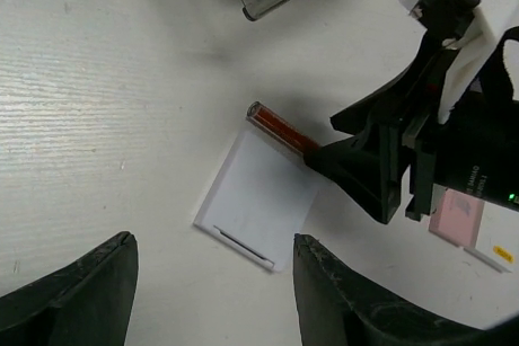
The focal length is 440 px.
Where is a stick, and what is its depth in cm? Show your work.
Location: (278, 126)
Edge pixels: (249, 108), (311, 152)
Size in pixels = √((311 − 249)² + (152 − 108)²) = 76 px
Actual size ≈ 5.9 cm
Distance = focal length × actual size / size in pixels = 440 × 5.9 / 76 = 34.2 cm
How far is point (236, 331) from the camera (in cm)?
31.0
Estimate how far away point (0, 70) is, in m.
0.240
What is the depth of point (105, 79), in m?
0.269
